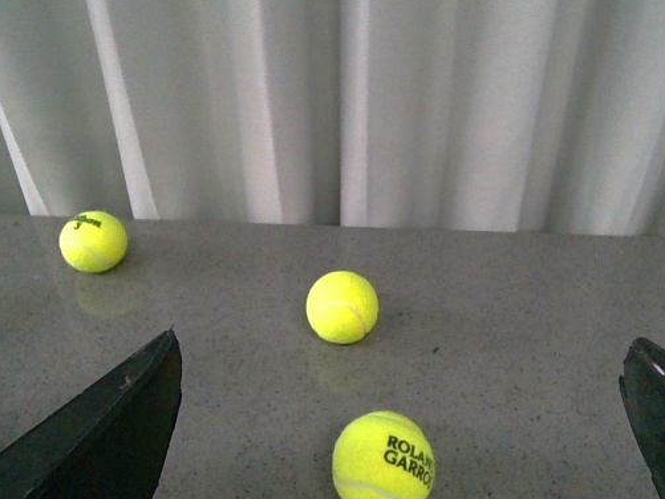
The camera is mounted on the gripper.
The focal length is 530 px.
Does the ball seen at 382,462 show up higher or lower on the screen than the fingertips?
lower
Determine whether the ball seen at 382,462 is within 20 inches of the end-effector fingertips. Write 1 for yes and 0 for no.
1
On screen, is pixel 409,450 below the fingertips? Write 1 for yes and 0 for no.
1
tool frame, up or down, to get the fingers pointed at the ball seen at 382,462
down
